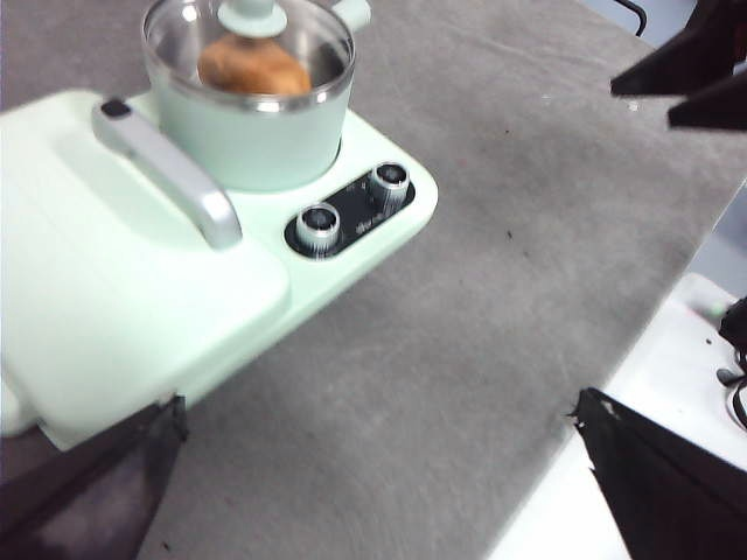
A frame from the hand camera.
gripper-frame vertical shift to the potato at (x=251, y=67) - Up: 3 inches.
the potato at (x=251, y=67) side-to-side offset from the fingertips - Left: 4 inches.
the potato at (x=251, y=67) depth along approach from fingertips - 13 inches.
